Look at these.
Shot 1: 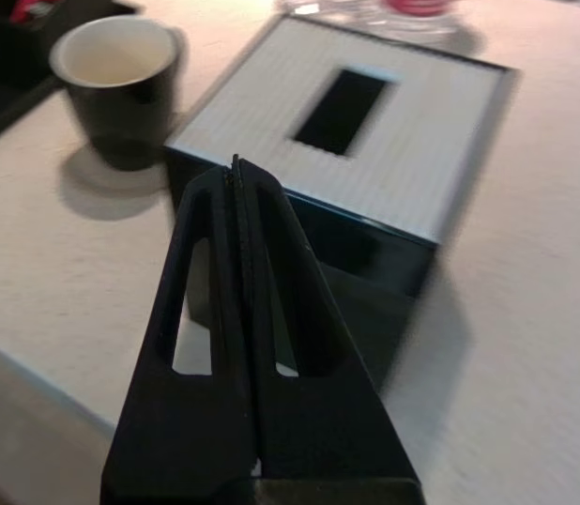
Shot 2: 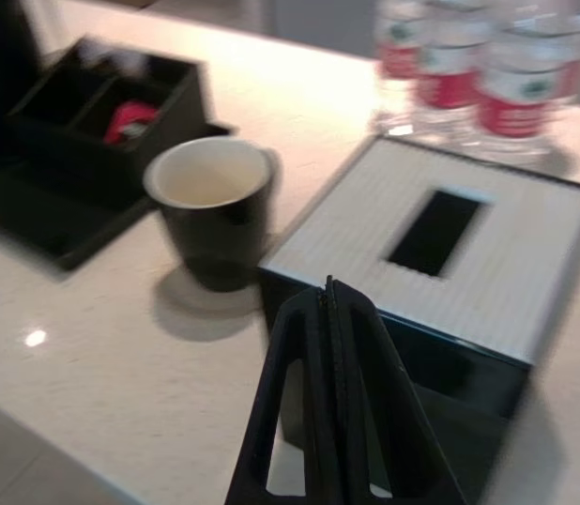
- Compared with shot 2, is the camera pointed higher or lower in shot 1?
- lower
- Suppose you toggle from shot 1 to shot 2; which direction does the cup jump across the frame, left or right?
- right
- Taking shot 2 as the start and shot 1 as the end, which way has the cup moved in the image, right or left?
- left
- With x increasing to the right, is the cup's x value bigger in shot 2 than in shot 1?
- yes
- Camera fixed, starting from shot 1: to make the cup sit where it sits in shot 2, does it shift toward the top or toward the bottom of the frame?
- toward the bottom
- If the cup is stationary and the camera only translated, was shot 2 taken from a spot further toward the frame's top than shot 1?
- yes
